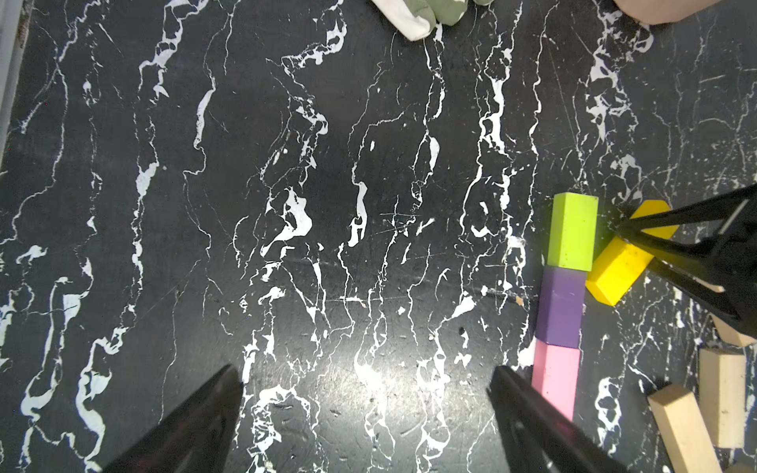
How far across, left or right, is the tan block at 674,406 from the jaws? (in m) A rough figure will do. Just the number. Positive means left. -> -0.26
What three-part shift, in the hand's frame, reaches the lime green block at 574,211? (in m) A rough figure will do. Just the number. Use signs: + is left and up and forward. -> (-0.17, 0.00, 0.14)
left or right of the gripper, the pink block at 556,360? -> right
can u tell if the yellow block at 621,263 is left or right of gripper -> right
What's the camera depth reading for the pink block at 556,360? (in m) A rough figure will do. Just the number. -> 0.22
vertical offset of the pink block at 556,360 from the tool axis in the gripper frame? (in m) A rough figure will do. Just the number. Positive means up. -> -0.10
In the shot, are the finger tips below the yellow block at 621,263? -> yes
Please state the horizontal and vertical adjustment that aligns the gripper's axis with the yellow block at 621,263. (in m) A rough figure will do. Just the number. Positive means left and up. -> (-0.21, -0.03)
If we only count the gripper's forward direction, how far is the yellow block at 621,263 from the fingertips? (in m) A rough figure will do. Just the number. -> 0.12
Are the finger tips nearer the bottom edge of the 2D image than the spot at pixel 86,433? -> no
